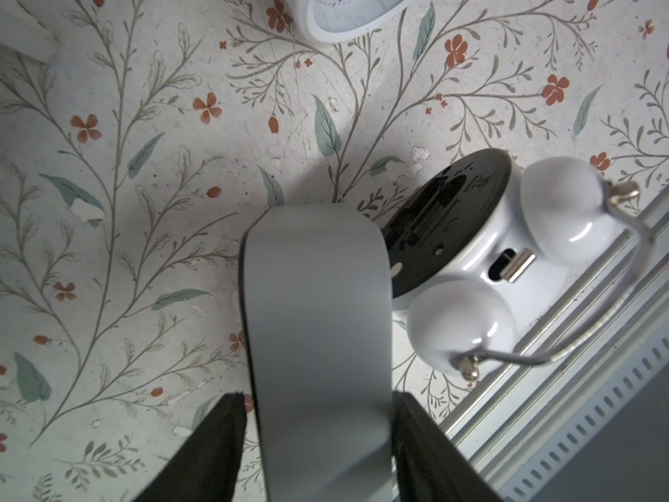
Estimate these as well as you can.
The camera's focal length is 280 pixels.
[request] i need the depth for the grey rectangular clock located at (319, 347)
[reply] about 78 millimeters
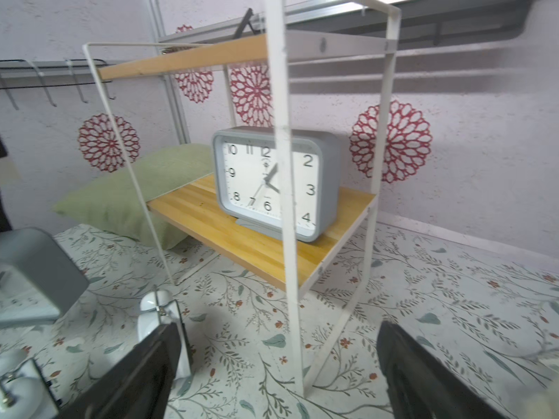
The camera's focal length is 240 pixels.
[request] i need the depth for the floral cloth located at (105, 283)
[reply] about 459 millimeters
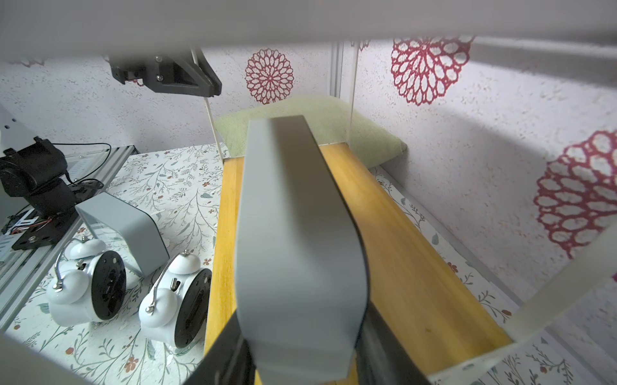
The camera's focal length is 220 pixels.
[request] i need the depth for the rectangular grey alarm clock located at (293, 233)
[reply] about 76 millimeters
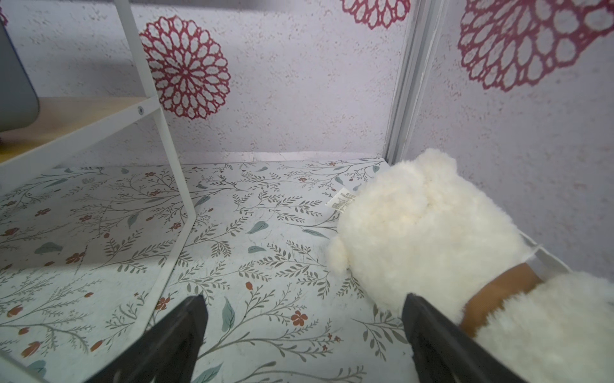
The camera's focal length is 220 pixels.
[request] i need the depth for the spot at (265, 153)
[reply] about 523 millimeters
